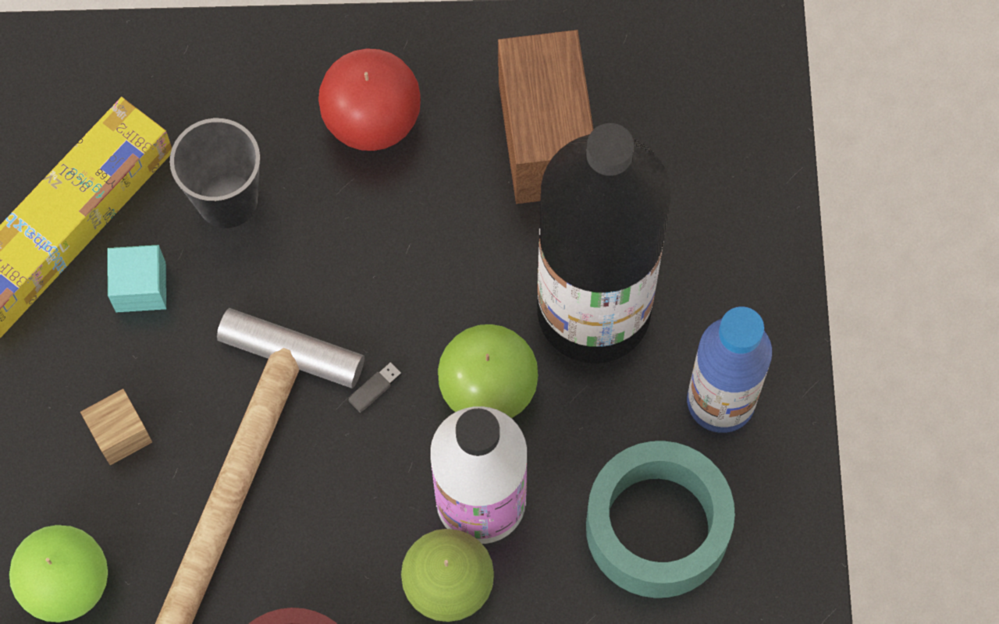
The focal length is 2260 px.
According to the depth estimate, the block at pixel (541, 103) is 172 centimetres from the camera.
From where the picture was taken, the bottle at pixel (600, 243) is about 151 centimetres away.
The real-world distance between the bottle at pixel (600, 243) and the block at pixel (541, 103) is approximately 24 centimetres.
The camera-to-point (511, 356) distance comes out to 166 centimetres.
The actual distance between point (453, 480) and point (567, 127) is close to 31 centimetres.
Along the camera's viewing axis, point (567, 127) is 171 centimetres out.
